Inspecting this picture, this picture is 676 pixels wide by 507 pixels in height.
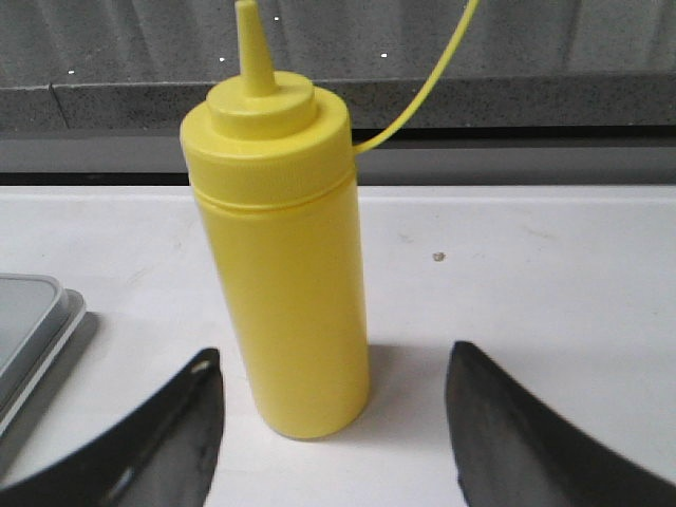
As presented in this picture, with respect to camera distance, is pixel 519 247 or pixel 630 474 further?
pixel 519 247

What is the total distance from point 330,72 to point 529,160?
0.173m

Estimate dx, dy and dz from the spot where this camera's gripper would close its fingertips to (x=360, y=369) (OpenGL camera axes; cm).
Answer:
(1.0, -3.1, -14.1)

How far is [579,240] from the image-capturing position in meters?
0.367

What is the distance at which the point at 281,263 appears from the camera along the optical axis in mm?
189

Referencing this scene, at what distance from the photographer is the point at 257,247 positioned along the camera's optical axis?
0.185m

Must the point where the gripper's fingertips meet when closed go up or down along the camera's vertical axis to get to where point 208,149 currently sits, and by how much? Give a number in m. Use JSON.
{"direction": "up", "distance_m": 0.062}

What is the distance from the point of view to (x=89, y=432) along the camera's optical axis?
0.279 metres

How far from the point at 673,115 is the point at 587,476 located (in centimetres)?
38.3

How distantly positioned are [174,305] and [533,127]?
0.295 meters

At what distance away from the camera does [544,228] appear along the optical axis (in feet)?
1.250

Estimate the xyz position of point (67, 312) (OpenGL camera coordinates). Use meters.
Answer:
(-0.163, -0.043, -0.319)

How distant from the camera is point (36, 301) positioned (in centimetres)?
31.2

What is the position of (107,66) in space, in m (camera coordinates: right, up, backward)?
(-0.194, 0.150, -0.448)

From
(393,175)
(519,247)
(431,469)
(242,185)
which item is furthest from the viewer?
(393,175)

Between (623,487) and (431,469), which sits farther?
(431,469)

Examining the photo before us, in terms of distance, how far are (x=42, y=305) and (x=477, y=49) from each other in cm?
36.1

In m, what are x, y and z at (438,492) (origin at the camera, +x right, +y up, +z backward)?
(0.048, -0.115, -0.239)

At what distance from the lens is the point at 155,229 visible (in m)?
0.422

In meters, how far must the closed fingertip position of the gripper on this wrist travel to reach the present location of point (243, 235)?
0.082

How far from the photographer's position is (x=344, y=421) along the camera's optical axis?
0.869 feet

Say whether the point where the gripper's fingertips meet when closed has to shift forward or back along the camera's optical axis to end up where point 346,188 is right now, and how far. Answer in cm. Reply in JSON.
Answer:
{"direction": "forward", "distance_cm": 7.1}

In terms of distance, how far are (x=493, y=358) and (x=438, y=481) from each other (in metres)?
0.080

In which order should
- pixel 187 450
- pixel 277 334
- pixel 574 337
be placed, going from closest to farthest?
pixel 187 450
pixel 277 334
pixel 574 337

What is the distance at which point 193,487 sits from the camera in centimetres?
9.1

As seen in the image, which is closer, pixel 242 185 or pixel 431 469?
pixel 242 185

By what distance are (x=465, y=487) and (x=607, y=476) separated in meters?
0.042
